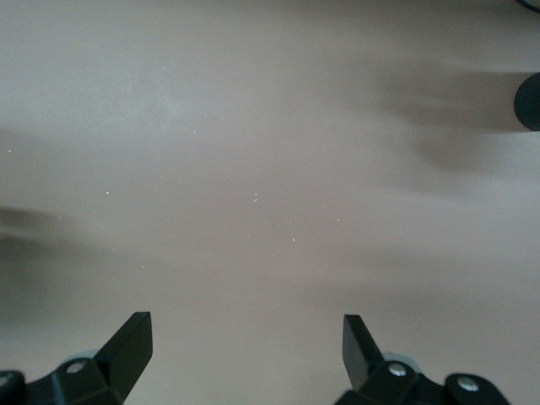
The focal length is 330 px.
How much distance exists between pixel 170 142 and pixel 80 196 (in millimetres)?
195

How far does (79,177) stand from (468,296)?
0.731m

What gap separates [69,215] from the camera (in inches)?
23.26

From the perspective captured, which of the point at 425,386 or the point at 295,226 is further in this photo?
the point at 295,226

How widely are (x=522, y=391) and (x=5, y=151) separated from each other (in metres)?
1.039

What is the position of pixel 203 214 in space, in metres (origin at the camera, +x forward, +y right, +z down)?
(0.582, -0.122, 0.019)

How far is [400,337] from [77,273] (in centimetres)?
61.0

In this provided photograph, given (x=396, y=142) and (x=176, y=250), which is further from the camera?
(x=176, y=250)

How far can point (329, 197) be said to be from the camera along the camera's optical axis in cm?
57.0

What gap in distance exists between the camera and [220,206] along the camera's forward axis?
57.9 cm

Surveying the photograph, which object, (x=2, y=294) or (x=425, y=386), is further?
(x=2, y=294)

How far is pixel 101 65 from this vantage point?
0.556 metres

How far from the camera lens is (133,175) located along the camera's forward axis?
1.895ft

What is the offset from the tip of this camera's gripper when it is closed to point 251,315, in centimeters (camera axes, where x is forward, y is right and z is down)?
(43.7, -2.7, 14.5)

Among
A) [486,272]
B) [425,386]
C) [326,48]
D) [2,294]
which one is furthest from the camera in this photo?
[2,294]

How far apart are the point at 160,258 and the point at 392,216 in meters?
0.422

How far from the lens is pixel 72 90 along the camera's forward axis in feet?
1.849

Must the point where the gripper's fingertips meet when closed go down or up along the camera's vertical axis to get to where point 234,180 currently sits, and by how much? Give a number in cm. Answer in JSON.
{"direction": "up", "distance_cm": 10.0}

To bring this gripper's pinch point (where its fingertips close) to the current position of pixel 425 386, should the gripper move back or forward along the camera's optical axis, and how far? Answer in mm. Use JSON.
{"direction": "back", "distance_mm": 60}

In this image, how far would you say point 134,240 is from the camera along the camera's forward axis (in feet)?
1.942

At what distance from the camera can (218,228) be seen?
58.3cm

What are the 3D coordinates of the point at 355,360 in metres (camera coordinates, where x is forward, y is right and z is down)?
(0.127, 0.033, 0.061)

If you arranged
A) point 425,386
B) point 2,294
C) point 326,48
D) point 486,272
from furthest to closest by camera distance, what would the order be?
point 2,294, point 486,272, point 326,48, point 425,386

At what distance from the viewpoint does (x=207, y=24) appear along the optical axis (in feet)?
1.779

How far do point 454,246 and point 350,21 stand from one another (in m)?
0.424

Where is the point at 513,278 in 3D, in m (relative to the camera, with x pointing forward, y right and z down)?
(0.575, 0.429, 0.132)

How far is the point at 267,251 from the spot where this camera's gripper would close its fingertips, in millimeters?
422
